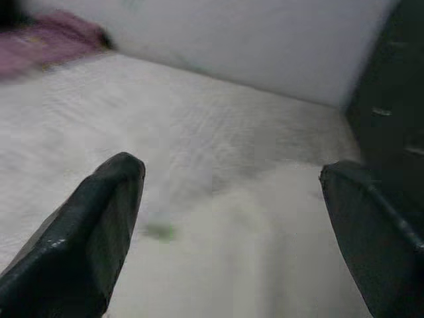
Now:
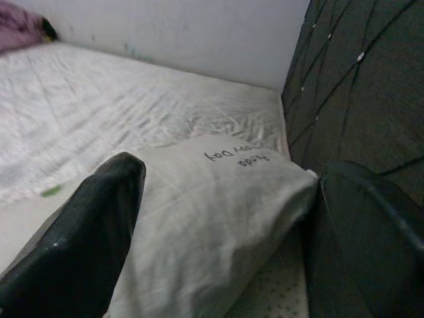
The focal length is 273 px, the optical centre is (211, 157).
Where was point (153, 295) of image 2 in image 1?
out of view
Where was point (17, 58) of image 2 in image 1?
[77, 67]
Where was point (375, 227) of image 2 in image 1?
on the gripper
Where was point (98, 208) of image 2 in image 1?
on the gripper
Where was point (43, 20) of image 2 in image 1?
[101, 30]
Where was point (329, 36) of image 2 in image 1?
out of view
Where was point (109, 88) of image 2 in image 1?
[171, 102]
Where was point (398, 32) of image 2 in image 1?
out of view
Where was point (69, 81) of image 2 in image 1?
[131, 94]
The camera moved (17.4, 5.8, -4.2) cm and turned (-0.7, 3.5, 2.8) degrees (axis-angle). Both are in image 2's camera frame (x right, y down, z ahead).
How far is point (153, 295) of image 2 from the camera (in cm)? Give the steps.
Match in image 1: out of view, so can't triangulate
Estimated depth ≈ 29.1 cm
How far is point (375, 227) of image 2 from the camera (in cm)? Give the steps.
Match in image 1: it moves with the camera, so can't triangulate
Estimated depth ≈ 7.1 cm
